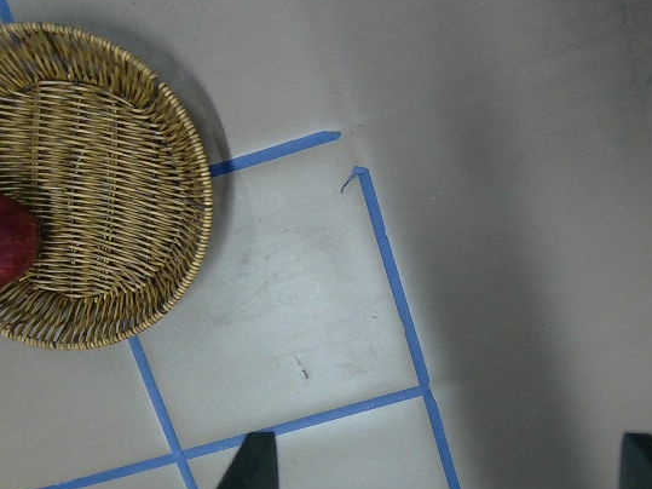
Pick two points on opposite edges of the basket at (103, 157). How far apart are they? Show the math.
Actual size ~ 23.3 cm
Edge pixels: (106, 41), (106, 345)
Size in pixels = 345 - 41 = 304 px
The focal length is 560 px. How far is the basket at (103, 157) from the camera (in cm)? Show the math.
Depth = focal length * actual size / size in pixels = 560 * 23.3 / 304 = 42.9 cm
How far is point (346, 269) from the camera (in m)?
0.479
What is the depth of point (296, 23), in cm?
44.2
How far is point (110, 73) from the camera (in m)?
0.425
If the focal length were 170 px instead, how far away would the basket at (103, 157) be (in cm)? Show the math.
Depth = focal length * actual size / size in pixels = 170 * 23.3 / 304 = 13.0 cm
